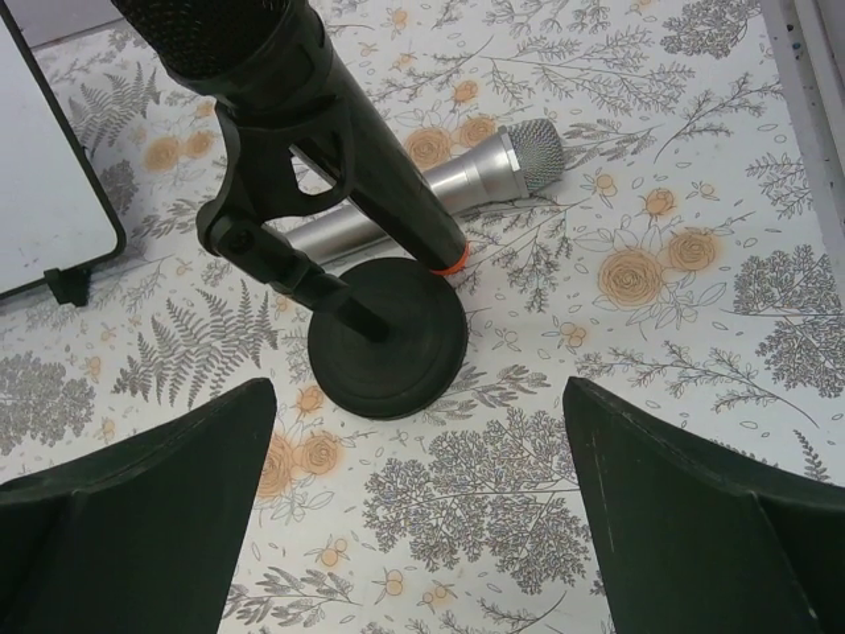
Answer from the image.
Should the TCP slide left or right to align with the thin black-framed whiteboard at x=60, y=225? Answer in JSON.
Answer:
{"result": "left"}
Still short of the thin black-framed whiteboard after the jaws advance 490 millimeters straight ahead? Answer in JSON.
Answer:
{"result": false}
